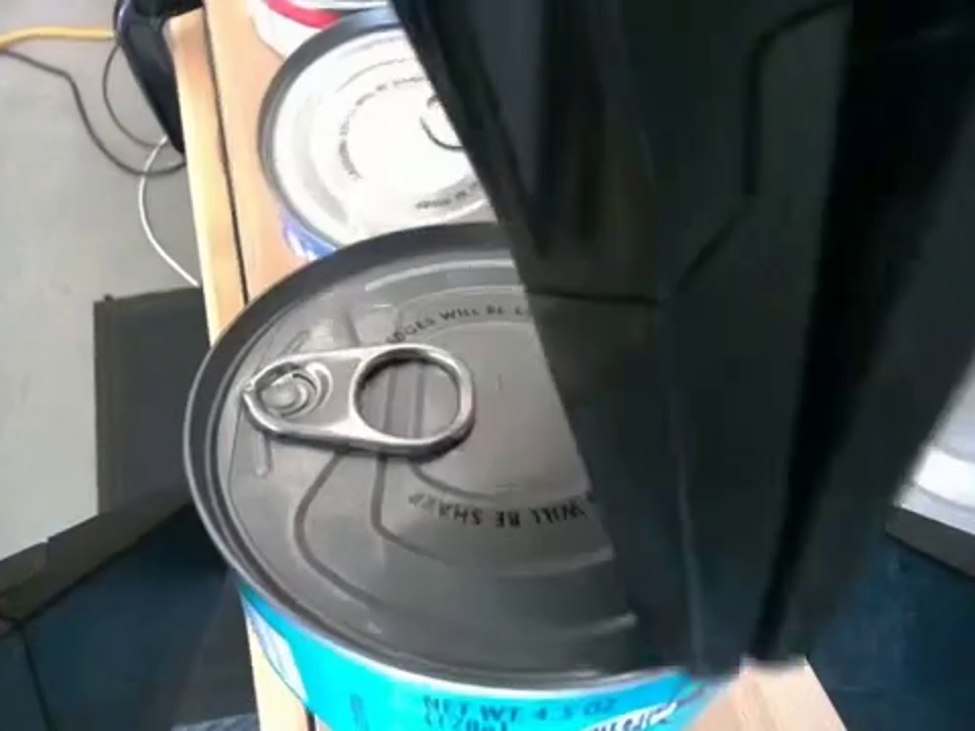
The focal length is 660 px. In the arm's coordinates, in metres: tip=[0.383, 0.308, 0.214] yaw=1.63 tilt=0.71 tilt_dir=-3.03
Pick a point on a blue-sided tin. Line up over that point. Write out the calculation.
Blue-sided tin: pixel (388, 468)
Going straight down, the gripper lands at: (497, 486)
Offset right in the picture: about -0.016 m
Offset up in the picture: about -0.001 m
Picture right, in the arm's axes = (cos(yaw), sin(yaw)) = (cos(1.63), sin(1.63)) = (-0.059, 0.998)
Picture up, in the arm's axes = (-sin(yaw), cos(yaw)) = (-0.998, -0.059)
Move = offset right * picture right + offset up * picture up = -0.016 * (-0.059, 0.998) + (-0.001) * (-0.998, -0.059) = (0.002, -0.016) m
Goal = tip + move = (0.383, 0.308) + (0.002, -0.016) = (0.385, 0.292) m
Distance to move = sqrt(0.002^2 + (-0.016)^2) = 0.016 m
Lined up before moving (within 0.02 m)? 0.016 < 0.02, so yes
